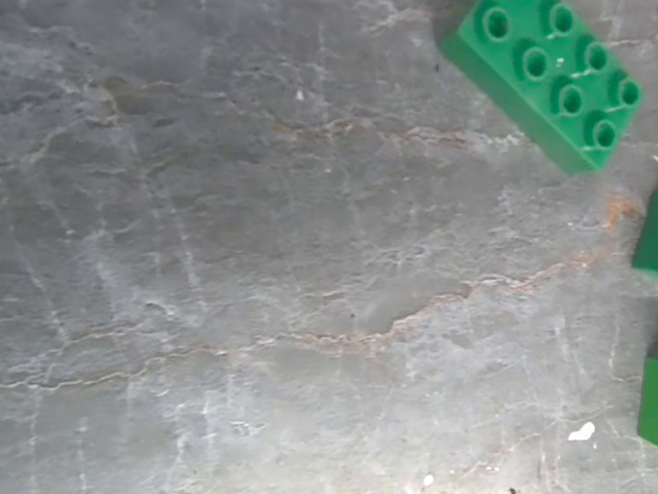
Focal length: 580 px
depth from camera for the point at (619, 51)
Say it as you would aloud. twenty centimetres
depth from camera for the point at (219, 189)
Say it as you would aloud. eighteen centimetres
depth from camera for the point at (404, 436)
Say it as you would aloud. nineteen centimetres
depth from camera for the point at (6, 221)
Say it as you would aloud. seventeen centimetres
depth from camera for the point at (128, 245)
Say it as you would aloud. eighteen centimetres
